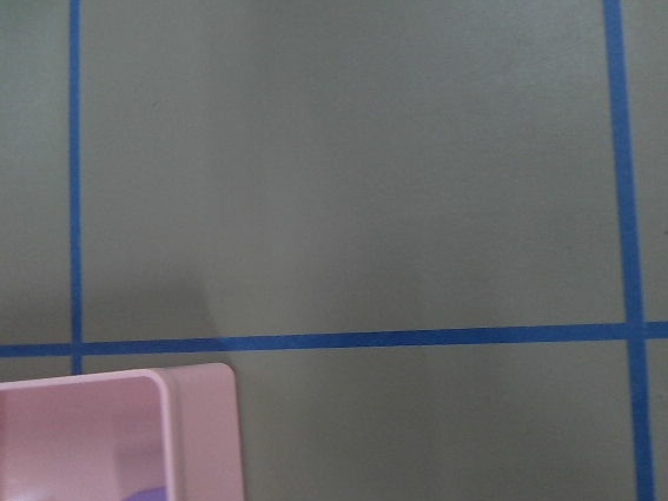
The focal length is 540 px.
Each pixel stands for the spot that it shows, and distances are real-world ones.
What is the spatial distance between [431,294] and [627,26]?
198mm

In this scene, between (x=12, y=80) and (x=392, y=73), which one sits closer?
(x=392, y=73)

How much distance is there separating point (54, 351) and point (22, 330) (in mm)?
32

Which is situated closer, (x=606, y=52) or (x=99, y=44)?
(x=606, y=52)

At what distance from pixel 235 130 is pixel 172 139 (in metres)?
0.048

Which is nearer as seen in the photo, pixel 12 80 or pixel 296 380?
pixel 296 380

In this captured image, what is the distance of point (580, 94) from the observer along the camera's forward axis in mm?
329

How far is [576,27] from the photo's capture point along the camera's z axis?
332 millimetres

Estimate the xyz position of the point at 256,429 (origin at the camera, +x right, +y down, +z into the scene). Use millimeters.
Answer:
(-52, 119, 361)

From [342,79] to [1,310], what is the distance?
12.07 inches

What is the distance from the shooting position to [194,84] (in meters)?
0.385

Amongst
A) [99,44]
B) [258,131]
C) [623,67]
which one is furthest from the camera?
[99,44]

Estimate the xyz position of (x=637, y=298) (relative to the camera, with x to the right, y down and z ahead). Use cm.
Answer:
(17.6, 2.8, 31.6)

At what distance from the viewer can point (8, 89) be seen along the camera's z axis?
0.420 meters

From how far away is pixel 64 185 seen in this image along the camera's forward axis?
0.404 meters

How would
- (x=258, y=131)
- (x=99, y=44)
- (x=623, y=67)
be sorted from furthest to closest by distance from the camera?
1. (x=99, y=44)
2. (x=258, y=131)
3. (x=623, y=67)

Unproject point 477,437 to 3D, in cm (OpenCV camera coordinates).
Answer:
(8.7, 11.4, 33.1)

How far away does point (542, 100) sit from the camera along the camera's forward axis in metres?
0.334

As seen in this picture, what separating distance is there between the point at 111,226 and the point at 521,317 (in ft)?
0.944

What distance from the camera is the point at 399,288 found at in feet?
1.135

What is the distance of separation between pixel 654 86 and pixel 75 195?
15.45 inches

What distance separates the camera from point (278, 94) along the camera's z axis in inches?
14.61

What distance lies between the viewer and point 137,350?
384 mm
